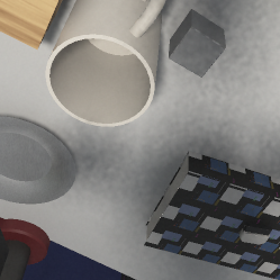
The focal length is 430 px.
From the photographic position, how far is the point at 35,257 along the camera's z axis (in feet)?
2.114

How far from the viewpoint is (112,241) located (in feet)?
2.089

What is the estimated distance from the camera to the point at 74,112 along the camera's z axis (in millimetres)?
343

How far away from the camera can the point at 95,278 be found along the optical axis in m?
1.918
